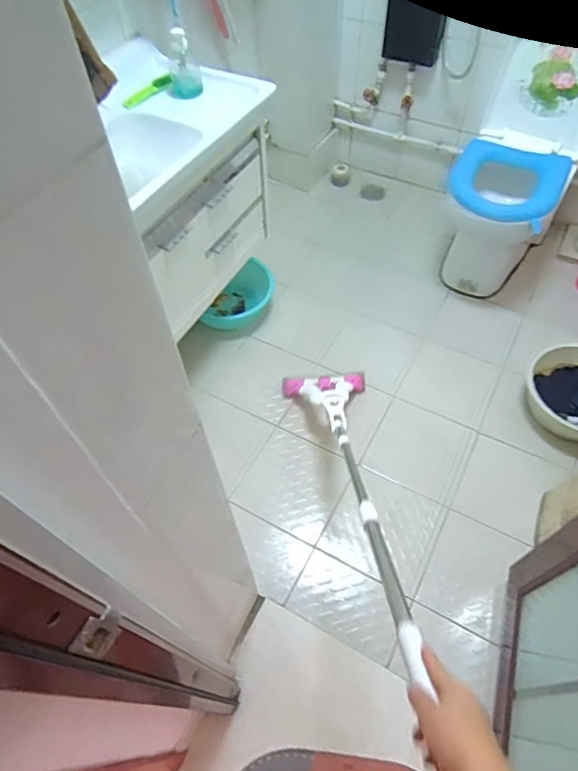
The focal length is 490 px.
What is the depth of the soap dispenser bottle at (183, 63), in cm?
132.0
